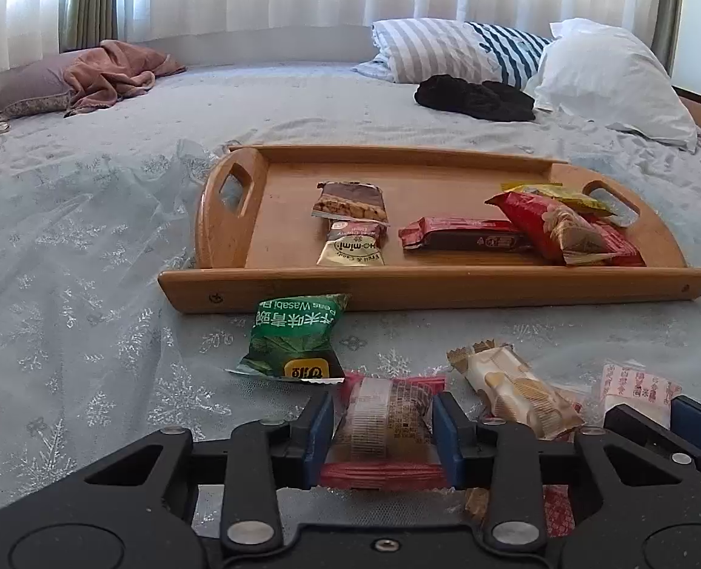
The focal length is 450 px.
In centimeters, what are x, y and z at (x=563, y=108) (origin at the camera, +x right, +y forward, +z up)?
(51.9, 97.3, 44.2)

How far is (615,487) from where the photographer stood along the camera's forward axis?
64 mm

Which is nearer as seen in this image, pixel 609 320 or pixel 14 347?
pixel 14 347

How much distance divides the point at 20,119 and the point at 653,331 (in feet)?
4.49

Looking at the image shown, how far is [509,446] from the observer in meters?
0.09

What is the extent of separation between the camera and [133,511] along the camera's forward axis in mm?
61

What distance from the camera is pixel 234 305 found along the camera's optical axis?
0.789 ft

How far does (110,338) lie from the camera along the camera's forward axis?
0.22 meters

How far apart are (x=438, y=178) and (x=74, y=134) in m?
0.65

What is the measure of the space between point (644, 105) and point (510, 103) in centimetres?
38.8

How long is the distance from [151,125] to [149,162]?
35.2 centimetres

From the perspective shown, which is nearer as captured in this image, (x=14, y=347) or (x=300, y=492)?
(x=300, y=492)

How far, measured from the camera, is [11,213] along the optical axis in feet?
1.13

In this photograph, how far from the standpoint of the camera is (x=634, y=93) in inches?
34.40

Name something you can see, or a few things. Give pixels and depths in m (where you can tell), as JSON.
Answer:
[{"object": "red-edged clear snack packet", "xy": [382, 426]}, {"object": "wooden tray", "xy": [438, 286], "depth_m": 0.245}, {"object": "black cloth", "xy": [477, 94], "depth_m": 0.815}, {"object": "red bar", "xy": [464, 234], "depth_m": 0.294}, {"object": "beige wafer packet", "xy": [516, 388], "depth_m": 0.169}, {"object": "green wasabi pea packet", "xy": [295, 337], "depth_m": 0.202}]

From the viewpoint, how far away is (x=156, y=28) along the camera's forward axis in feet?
4.67

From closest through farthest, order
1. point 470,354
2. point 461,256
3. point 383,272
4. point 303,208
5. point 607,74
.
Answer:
point 470,354 → point 383,272 → point 461,256 → point 303,208 → point 607,74

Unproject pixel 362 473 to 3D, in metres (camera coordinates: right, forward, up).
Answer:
(0.003, 0.133, -0.059)
